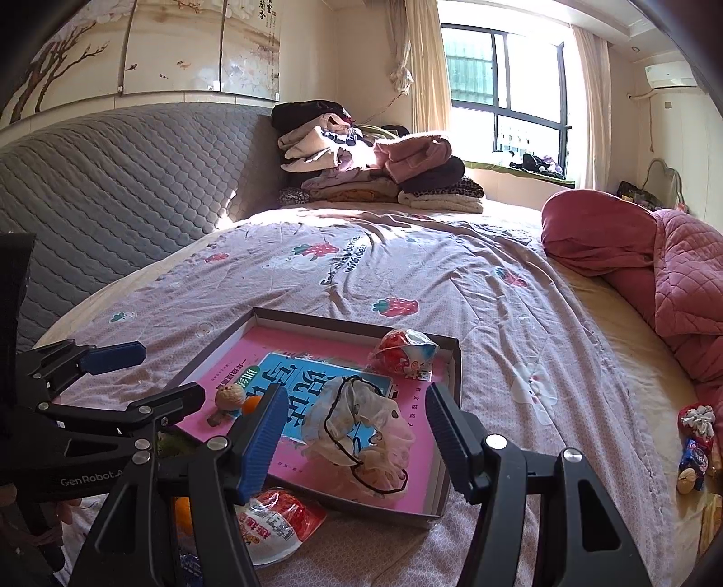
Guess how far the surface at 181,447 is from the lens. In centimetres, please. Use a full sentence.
The surface at 181,447 is at a depth of 20.2 centimetres.

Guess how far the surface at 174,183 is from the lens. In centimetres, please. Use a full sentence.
The surface at 174,183 is at a depth of 72.4 centimetres.

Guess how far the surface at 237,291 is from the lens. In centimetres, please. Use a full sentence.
The surface at 237,291 is at a depth of 49.7 centimetres.

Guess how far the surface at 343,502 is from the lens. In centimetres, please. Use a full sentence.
The surface at 343,502 is at a depth of 16.3 centimetres.

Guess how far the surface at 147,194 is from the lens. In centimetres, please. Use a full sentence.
The surface at 147,194 is at a depth of 62.9 centimetres.

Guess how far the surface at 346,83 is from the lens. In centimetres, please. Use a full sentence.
The surface at 346,83 is at a depth of 202.5 centimetres.

